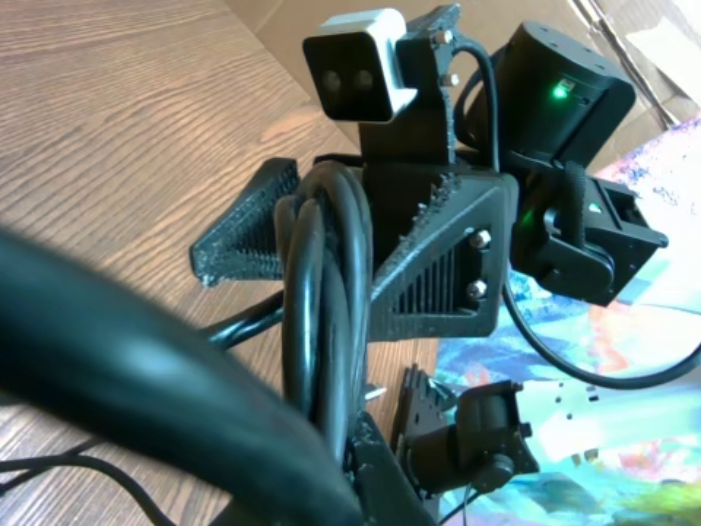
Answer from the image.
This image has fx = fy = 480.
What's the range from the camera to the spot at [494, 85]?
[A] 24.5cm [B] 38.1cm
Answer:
[A]
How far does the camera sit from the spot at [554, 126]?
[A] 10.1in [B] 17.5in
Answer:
[A]
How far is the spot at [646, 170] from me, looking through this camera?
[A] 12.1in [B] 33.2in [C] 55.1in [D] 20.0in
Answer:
[B]
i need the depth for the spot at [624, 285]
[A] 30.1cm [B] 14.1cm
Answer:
[A]
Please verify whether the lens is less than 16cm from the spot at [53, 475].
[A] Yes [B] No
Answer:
[B]
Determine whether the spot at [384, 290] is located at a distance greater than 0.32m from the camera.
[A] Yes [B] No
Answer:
[B]
